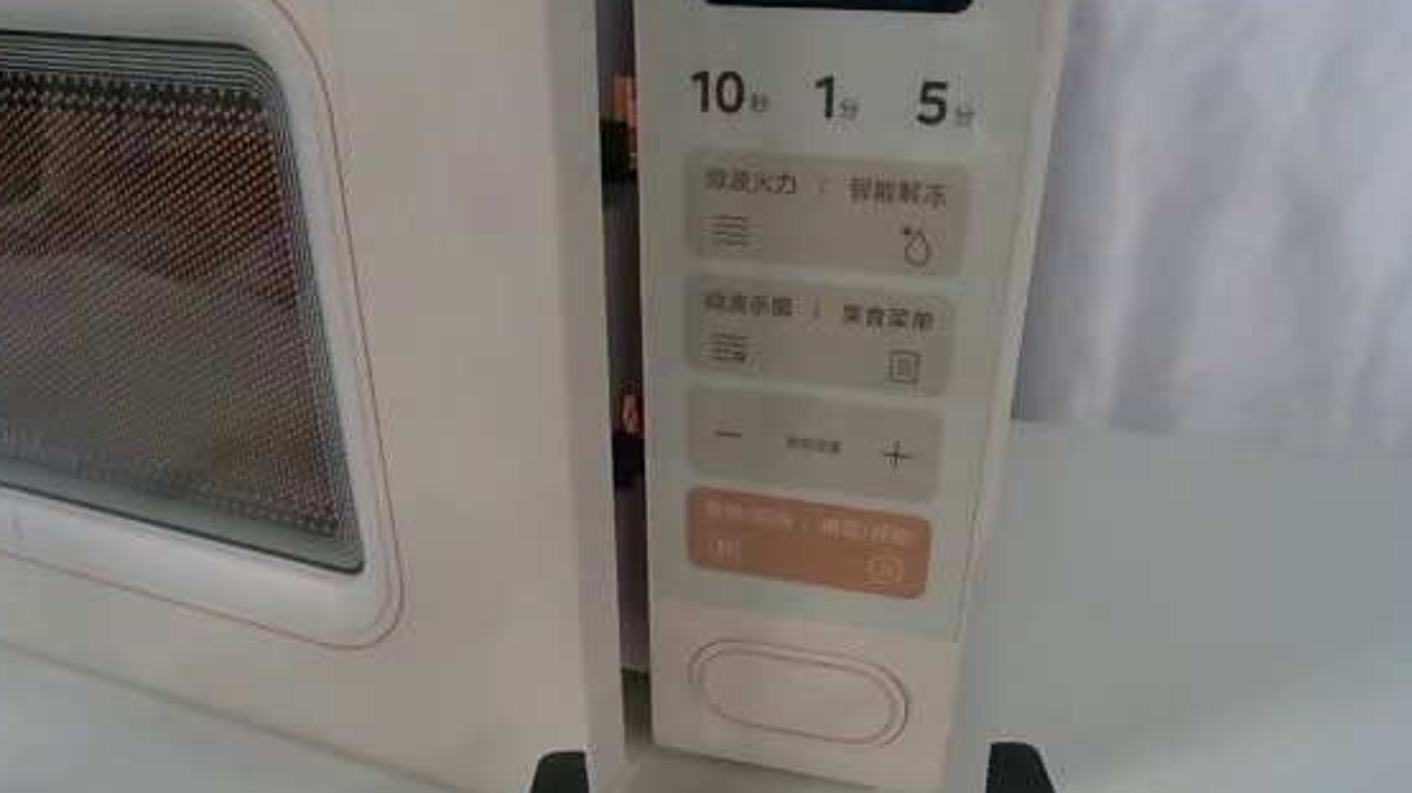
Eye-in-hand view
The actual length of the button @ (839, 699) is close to 2 inches.
